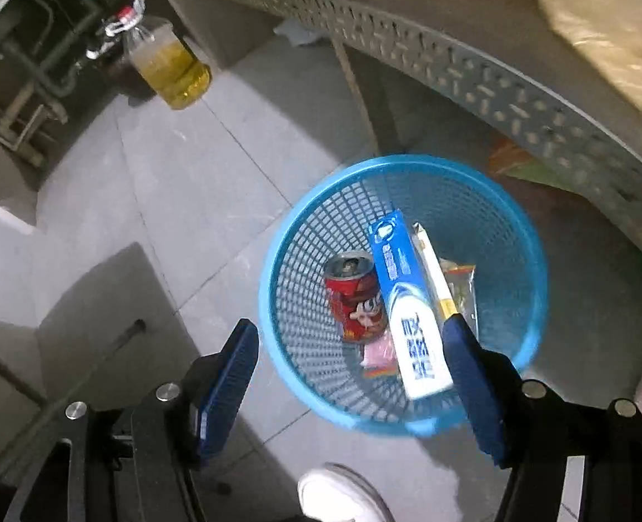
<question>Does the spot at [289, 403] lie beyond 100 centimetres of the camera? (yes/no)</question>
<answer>No.</answer>
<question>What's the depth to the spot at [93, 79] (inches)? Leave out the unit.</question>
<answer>41.4</answer>
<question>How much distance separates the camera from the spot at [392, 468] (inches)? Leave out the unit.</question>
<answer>16.0</answer>
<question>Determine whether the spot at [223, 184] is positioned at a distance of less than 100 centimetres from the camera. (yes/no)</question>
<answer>Yes.</answer>
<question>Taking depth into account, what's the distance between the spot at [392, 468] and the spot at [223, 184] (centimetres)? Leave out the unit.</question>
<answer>61.2</answer>
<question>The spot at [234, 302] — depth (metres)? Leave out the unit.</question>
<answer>0.582</answer>
